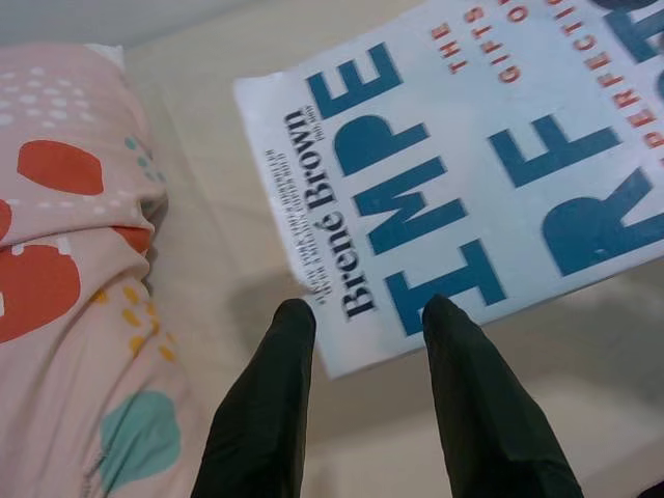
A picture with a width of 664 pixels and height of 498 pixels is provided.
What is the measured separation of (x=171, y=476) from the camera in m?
0.214

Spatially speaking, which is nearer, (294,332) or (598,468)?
(294,332)

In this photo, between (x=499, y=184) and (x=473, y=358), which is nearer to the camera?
(x=473, y=358)

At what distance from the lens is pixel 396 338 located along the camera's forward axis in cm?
16.8

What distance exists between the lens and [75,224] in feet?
0.953

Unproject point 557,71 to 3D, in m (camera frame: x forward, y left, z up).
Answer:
(0.175, -0.092, 0.074)

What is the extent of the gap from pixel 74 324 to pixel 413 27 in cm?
24.0

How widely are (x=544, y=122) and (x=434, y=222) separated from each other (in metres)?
0.060

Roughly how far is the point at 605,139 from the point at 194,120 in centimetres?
48.4

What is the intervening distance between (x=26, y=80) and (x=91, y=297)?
0.276 meters

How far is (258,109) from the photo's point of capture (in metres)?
0.209

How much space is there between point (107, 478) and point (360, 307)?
0.487 feet

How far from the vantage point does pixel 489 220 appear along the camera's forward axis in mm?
169

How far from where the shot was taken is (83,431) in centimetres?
20.7

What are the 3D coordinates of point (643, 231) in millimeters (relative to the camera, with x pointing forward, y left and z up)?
(153, -111, 6)

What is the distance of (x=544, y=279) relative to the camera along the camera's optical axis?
158 millimetres

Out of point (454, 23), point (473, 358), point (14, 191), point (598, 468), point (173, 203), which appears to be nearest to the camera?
point (473, 358)

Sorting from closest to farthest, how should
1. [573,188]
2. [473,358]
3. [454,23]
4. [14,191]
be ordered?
[473,358] < [573,188] < [454,23] < [14,191]

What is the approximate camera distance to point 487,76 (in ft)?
0.600

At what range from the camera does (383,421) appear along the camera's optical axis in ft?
0.814

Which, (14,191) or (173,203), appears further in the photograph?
(173,203)

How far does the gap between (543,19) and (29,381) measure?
296 mm

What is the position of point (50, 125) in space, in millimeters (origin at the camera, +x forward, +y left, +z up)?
(356, 242, 105)
